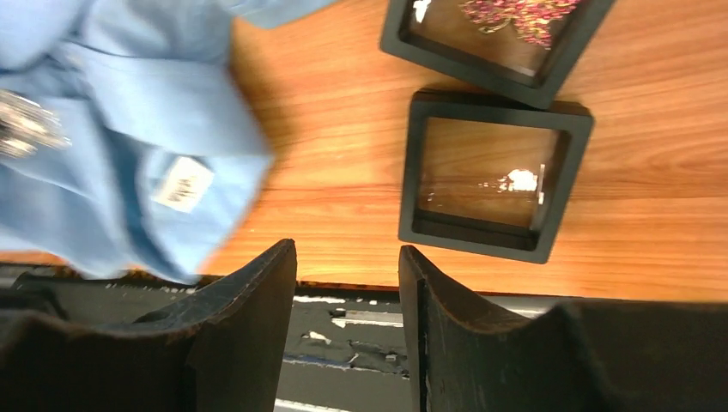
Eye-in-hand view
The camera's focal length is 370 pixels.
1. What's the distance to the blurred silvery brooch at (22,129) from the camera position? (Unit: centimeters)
22 cm.
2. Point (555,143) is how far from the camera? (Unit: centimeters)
16 cm.
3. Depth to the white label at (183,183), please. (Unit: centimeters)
21 cm.
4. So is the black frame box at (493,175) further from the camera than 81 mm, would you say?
Yes.
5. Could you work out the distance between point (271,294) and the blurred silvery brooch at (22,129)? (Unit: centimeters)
21 cm.
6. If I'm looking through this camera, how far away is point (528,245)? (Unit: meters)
0.17 m.
